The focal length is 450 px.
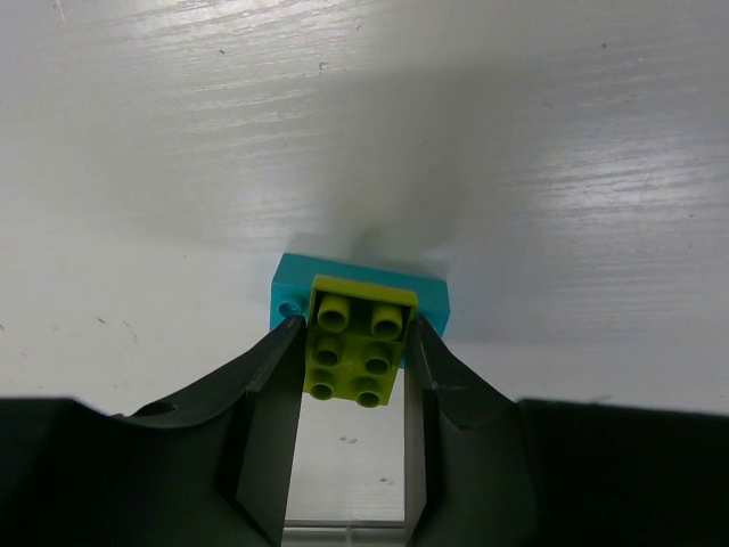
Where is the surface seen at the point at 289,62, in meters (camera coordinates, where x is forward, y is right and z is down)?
(0.131, -0.022, -0.063)

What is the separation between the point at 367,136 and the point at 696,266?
126mm

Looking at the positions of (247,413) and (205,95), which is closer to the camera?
(247,413)

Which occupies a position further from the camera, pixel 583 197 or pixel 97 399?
pixel 97 399

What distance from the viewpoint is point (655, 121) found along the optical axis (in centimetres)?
13.2

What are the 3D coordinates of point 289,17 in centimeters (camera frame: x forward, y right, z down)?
(12.4, -2.1, -7.3)

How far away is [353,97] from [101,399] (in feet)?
0.661

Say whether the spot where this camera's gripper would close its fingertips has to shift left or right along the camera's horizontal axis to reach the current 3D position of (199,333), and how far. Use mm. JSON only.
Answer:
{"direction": "left", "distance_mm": 67}

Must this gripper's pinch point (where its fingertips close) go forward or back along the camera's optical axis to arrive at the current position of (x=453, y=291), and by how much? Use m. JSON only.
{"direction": "forward", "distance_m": 0.024}

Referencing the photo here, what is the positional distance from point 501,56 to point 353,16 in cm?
4.3

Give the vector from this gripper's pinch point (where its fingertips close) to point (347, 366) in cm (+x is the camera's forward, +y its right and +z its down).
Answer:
(0.2, 0.0, 1.3)

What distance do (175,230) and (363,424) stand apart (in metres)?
0.129

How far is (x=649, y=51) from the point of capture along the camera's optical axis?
0.400 ft

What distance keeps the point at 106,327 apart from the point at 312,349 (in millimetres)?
112

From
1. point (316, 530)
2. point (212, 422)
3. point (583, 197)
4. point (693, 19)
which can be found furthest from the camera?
point (316, 530)

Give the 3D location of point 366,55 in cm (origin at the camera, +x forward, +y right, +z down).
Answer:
(12.8, 0.0, -6.4)

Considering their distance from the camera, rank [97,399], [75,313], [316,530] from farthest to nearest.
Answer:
[316,530] > [97,399] > [75,313]

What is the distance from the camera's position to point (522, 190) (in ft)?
0.484

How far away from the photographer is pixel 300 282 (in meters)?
0.157

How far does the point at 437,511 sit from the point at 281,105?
11.9 cm

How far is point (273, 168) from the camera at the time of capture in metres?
0.150

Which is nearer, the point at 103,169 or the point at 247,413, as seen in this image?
the point at 247,413

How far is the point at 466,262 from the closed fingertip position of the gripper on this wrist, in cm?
5.1

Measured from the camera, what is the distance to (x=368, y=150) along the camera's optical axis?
0.473 ft

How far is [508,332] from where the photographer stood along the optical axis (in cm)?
18.3

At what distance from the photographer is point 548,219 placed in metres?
0.153

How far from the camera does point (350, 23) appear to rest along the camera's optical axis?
12.4 centimetres
